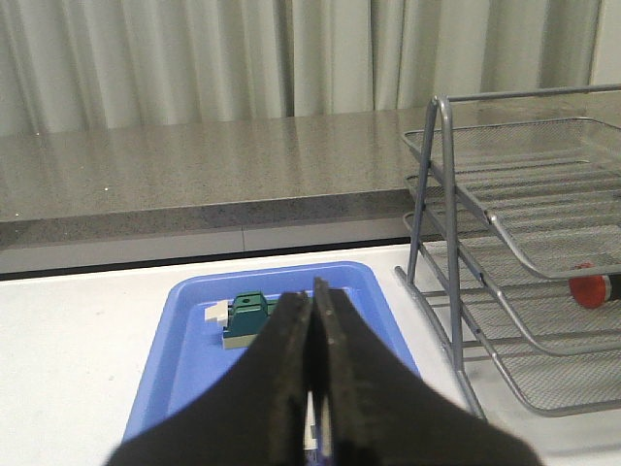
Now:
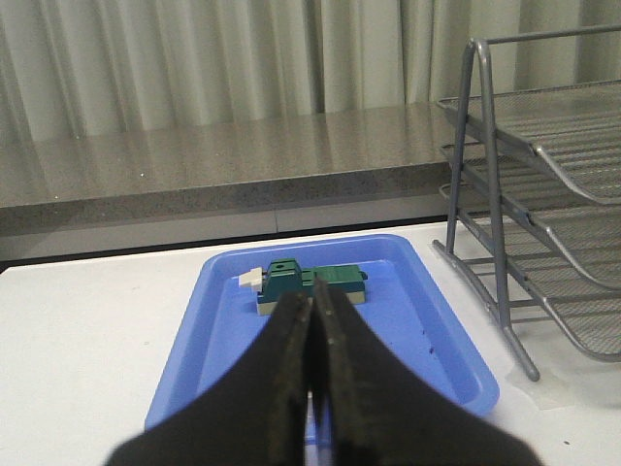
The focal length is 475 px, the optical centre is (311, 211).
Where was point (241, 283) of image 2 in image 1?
[207, 318]
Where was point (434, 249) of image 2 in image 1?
[396, 275]
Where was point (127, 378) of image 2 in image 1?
[92, 418]
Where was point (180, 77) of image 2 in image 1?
[147, 75]
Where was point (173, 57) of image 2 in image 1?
[139, 55]
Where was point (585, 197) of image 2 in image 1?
[532, 269]
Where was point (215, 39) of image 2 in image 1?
[184, 38]
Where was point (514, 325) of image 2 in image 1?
[467, 365]
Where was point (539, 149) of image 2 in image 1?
[493, 217]
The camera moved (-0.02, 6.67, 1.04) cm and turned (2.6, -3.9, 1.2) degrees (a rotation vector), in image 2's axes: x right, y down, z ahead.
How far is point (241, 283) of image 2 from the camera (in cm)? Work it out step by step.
Match in image 1: (207, 318)
Lens distortion: small
Corrected for the turn = (207, 318) rotated by (-2.6, 3.9, -1.2) degrees = (242, 341)
Shift in y = 341 - 283 = 58 px
Pixels from centre = 341 - 211 = 130 px
Depth = (focal length * move down - pixels from centre * move ahead) / shift = (475 * 6.67 - 130 * 1.04) / 58 = (3168.25 - 135.2) / 58 = 3033.05 / 58 = 52.3 cm
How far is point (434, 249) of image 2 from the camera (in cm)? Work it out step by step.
Match in image 1: (396, 275)
Lens distortion: small
Corrected for the turn = (396, 275) rotated by (-2.6, 3.9, -1.2) degrees = (432, 296)
Shift in y = 296 - 249 = 47 px
Pixels from centre = 296 - 211 = 85 px
Depth = (focal length * move down - pixels from centre * move ahead) / shift = (475 * 6.67 - 85 * 1.04) / 47 = (3168.25 - 88.4) / 47 = 3079.85 / 47 = 65.5 cm
